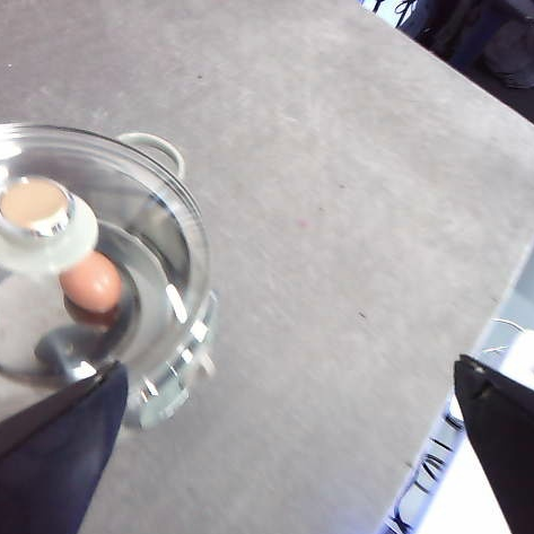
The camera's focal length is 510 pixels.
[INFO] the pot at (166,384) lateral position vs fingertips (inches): 3.5 to the left
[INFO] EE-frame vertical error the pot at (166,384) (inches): 5.3 down
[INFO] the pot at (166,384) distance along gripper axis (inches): 8.0
